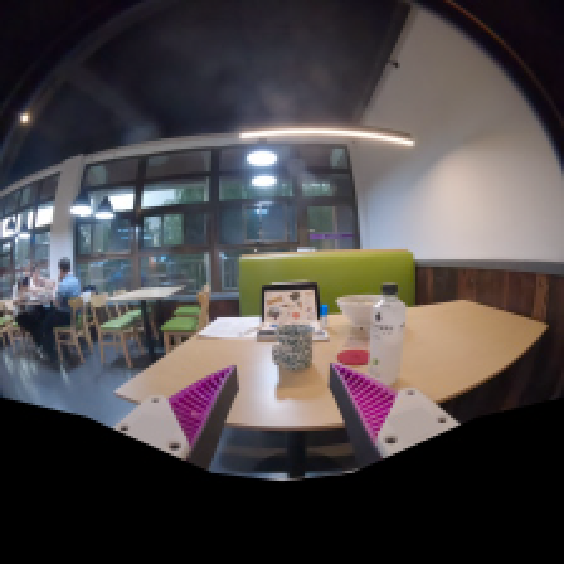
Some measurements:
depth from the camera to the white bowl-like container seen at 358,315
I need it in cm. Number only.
68.0
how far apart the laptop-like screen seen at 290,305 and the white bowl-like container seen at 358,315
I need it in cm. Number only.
32.6
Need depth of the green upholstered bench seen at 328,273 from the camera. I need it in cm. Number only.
145.2
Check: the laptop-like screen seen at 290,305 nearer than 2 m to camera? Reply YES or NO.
YES.
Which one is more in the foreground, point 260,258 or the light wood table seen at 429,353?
light wood table seen at 429,353
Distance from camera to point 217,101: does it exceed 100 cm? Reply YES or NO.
YES.
